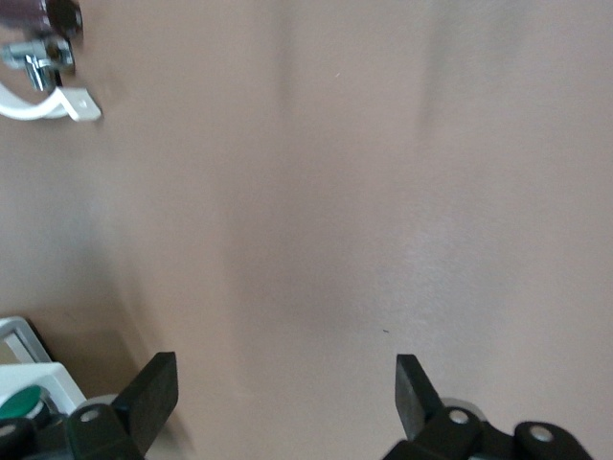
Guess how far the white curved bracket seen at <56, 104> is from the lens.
about 11.7 inches
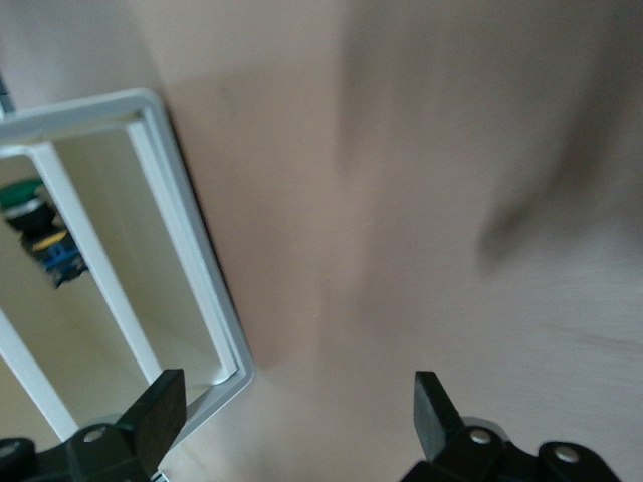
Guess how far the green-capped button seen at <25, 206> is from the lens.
about 10.8 inches
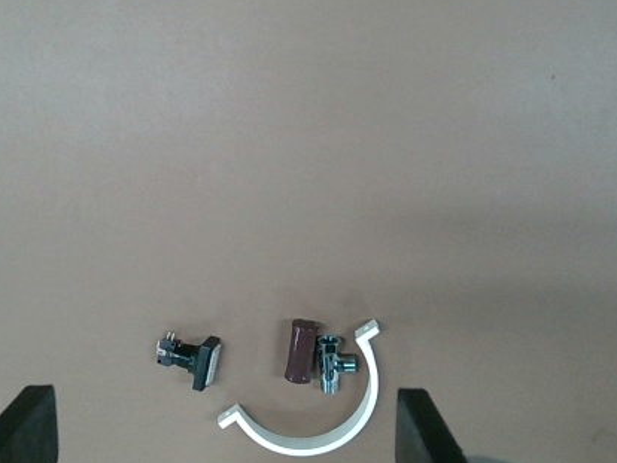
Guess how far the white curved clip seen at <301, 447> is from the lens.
about 24.9 inches
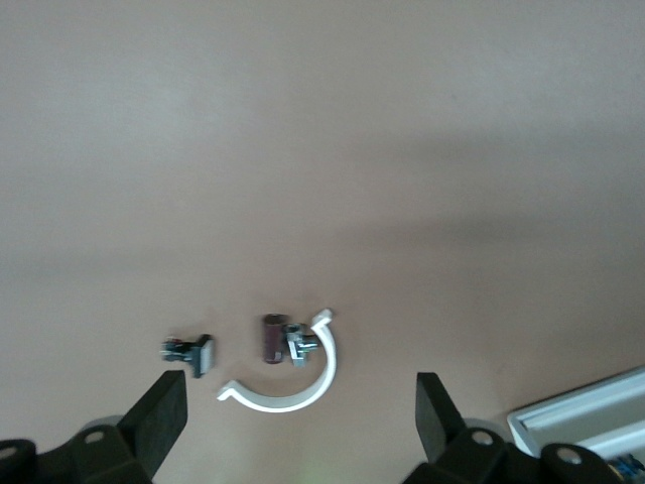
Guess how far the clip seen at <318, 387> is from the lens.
about 21.6 inches
